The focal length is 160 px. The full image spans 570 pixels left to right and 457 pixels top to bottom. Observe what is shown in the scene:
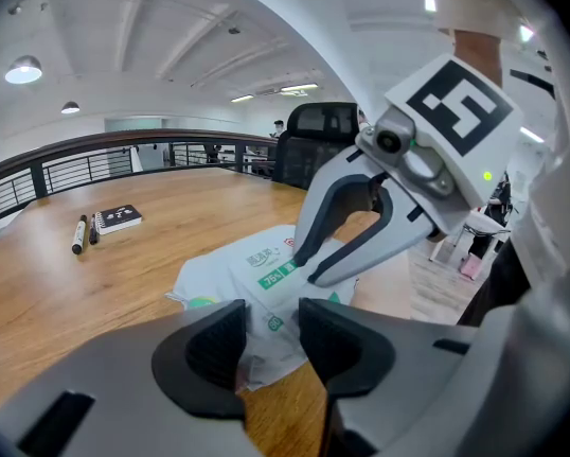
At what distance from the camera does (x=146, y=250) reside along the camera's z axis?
0.172 metres

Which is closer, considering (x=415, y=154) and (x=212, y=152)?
(x=415, y=154)

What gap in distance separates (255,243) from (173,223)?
0.632ft

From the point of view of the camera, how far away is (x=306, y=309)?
0.087 metres

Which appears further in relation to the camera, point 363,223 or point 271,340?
point 363,223

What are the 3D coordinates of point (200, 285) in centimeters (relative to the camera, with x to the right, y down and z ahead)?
(-6.7, 4.7, 11.5)

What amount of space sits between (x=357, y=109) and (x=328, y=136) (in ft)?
0.514

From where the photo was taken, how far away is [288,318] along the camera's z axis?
10.2cm

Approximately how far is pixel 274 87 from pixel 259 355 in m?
6.048

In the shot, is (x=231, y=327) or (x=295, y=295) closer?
(x=231, y=327)

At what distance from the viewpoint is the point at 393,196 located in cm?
10.1

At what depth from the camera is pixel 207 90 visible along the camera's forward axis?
3991 millimetres

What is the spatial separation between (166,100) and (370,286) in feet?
20.702

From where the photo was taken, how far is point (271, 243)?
16.3 cm

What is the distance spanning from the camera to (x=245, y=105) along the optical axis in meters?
4.793

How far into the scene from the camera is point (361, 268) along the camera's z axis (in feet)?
0.353

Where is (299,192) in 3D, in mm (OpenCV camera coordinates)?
(52, -130, 567)
